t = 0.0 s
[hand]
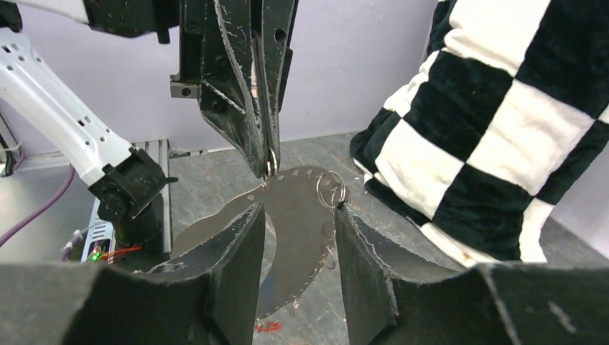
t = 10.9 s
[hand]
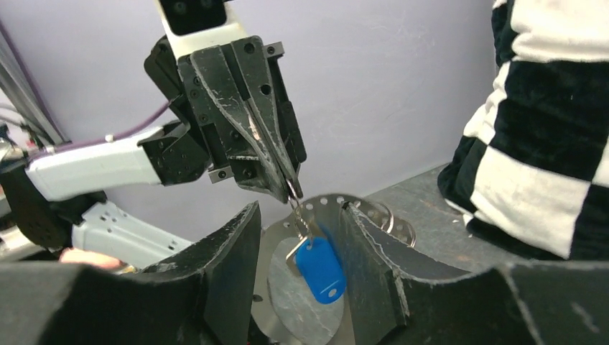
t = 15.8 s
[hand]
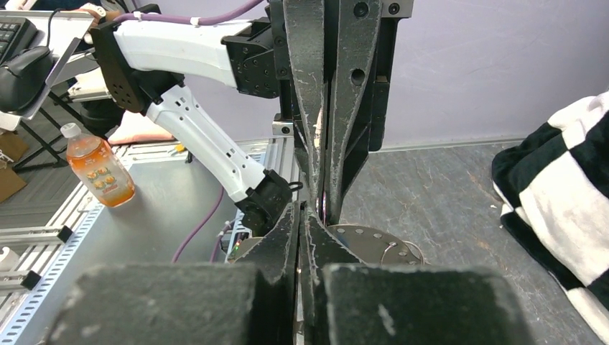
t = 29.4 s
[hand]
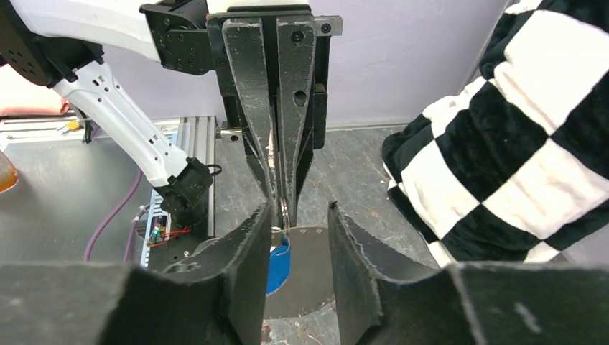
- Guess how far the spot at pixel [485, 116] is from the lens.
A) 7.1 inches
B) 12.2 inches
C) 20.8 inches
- C
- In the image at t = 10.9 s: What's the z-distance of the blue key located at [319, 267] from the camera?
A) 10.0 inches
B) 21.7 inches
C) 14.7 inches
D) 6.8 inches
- D
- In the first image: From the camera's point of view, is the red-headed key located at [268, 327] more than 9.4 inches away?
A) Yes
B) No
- A
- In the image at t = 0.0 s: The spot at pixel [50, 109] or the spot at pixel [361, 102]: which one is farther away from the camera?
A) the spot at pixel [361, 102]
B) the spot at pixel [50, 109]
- A
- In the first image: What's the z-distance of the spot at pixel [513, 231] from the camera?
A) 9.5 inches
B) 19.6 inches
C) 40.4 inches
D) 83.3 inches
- B
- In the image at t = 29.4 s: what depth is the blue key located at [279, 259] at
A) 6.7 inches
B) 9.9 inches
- A
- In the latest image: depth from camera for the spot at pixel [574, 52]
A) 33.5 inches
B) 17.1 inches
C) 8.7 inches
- B
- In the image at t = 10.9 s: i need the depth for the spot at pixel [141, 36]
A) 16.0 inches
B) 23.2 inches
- B
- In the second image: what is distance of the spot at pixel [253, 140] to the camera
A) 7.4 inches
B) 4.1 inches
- A
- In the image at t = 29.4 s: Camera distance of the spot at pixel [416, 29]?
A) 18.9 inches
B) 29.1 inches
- B
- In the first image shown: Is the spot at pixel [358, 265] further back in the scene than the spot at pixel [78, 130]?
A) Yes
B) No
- B
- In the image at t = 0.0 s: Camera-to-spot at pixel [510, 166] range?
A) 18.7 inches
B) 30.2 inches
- A
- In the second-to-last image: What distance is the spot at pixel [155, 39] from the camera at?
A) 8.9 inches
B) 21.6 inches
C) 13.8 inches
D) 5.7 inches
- C
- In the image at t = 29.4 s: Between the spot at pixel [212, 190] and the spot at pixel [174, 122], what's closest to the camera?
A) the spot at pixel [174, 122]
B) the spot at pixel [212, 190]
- B
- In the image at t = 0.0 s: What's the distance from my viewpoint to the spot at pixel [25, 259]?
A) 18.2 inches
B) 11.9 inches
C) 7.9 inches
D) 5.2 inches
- A
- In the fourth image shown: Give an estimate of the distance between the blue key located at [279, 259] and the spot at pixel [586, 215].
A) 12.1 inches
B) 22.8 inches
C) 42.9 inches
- B
